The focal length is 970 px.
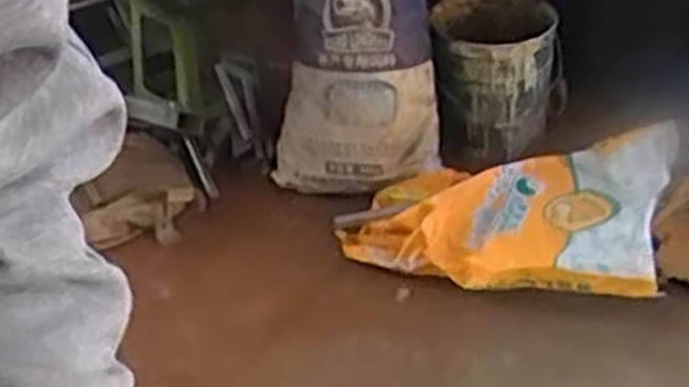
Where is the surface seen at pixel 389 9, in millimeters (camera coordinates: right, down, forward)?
(95, -387, 2019)

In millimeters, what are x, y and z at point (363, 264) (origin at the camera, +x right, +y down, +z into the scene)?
(39, 147, 2024)

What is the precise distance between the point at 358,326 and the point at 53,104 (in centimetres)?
147.9

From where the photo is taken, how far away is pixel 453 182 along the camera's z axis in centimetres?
206.9

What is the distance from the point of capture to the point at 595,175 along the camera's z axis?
77.46 inches

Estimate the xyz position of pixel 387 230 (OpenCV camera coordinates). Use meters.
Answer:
(0.089, 0.076, 2.018)

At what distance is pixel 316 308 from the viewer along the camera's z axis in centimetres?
185.5

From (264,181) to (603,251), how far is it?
855 millimetres

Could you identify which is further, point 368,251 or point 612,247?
point 368,251

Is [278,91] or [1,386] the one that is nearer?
[1,386]

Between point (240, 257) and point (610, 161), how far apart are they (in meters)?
0.779

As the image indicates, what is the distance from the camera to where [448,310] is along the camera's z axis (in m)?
1.922

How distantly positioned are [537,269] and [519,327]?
134 mm

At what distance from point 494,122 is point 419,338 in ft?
2.143

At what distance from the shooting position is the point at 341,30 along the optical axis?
6.735 feet

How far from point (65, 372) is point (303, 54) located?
1833 millimetres

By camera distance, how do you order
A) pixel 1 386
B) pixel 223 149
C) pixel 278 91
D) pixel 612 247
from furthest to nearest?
pixel 278 91 > pixel 223 149 > pixel 612 247 > pixel 1 386

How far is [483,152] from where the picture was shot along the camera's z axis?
2.301 m

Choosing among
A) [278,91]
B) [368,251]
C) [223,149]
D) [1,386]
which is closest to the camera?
[1,386]

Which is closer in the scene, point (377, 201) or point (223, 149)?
point (377, 201)

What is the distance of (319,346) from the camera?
1.764 meters

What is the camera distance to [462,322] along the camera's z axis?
188.1cm

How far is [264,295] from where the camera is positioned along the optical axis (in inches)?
75.27
